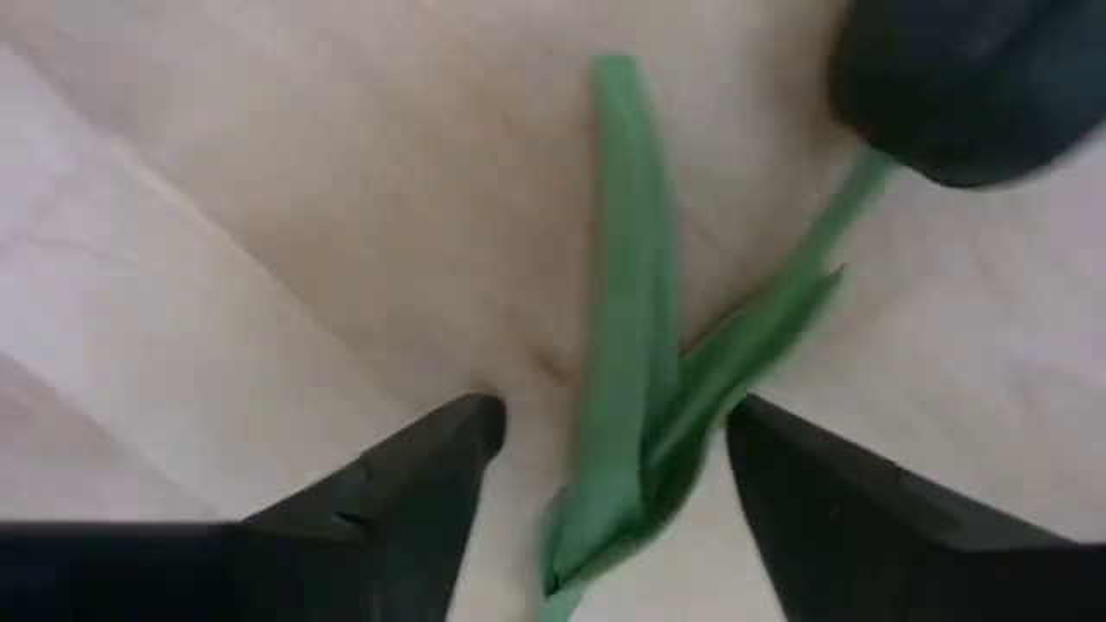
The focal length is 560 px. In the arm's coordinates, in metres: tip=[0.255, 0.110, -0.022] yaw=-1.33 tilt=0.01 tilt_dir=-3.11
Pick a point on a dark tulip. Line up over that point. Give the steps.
Dark tulip: at (951, 78)
Where the gripper would land: (608, 408)
Offset right in the picture ~ 0.040 m
Offset up in the picture ~ 0.059 m
Picture right, in the arm's axes = (cos(yaw), sin(yaw)) = (cos(-1.33), sin(-1.33)) = (0.238, -0.971)
Picture up, in the arm's axes = (-sin(yaw), cos(yaw)) = (0.971, 0.238)
Move = offset right * picture right + offset up * picture up = 0.040 * (0.238, -0.971) + 0.059 * (0.971, 0.238) = (0.067, -0.025) m
Goal = tip + move = (0.255, 0.110) + (0.067, -0.025) = (0.322, 0.085) m
Distance to move = sqrt(0.067**2 + (-0.025)**2) = 0.072 m
Lined up before moving (within 0.02 m)? 0.072 >= 0.02, so no
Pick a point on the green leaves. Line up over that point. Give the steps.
Green leaves: at (648, 398)
Where the gripper would land: (608, 408)
Offset right in the picture ~ 0.005 m
Offset up in the picture ~ 0.010 m
Picture right, in the arm's axes = (cos(yaw), sin(yaw)) = (cos(-1.33), sin(-1.33)) = (0.238, -0.971)
Picture up, in the arm's axes = (-sin(yaw), cos(yaw)) = (0.971, 0.238)
Move = offset right * picture right + offset up * picture up = 0.005 * (0.238, -0.971) + 0.010 * (0.971, 0.238) = (0.011, -0.002) m
Goal = tip + move = (0.255, 0.110) + (0.011, -0.002) = (0.266, 0.108) m
Distance to move = sqrt(0.011**2 + (-0.002)**2) = 0.011 m
Lined up before moving (within 0.02 m)? 0.011 < 0.02, so yes
